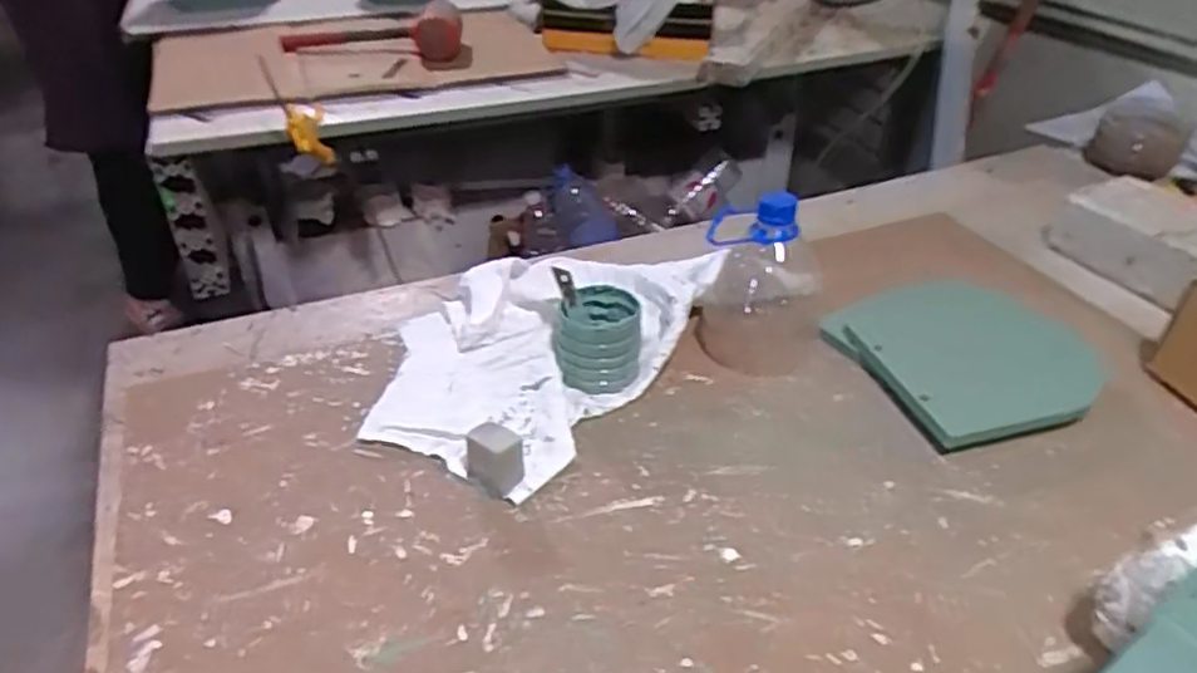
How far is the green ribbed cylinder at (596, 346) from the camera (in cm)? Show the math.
Endpoints: (596, 284), (596, 394)
Actual span ≈ 8.7 cm
Apparent span = 394 − 284 = 110 px
Focal length ≈ 800 px
Distance = focal length × actual span / apparent span = 800 × 8.7 / 110 = 63.3 cm
